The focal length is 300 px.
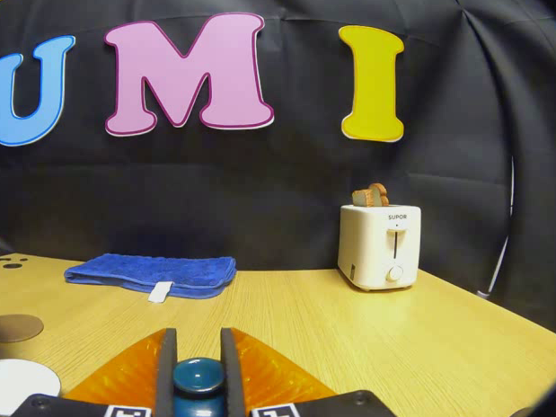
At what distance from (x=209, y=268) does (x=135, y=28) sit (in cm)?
67.4

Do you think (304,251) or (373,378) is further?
(304,251)

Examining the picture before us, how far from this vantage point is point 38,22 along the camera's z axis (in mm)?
426

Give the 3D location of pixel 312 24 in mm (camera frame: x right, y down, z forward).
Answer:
(117, -478, 550)

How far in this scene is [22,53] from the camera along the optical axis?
1.444 feet

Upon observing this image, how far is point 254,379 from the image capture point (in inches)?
3.64

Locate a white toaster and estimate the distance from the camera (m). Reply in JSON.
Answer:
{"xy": [380, 244], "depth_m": 0.491}

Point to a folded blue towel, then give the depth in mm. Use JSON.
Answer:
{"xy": [153, 272], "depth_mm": 572}

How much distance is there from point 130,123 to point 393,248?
0.618 m

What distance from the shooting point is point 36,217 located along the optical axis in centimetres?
58.8

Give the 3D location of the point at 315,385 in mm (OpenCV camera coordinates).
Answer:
(20, 73, 89)

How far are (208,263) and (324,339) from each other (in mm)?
382

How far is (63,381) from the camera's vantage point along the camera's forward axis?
0.173 metres

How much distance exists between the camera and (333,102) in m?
0.606

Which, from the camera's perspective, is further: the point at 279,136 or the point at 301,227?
the point at 301,227

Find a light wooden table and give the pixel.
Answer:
(428, 343)

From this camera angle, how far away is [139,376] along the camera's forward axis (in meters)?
0.085

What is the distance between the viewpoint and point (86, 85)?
516 mm

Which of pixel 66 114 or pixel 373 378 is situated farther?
pixel 66 114

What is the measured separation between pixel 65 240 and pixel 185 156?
1.436 ft
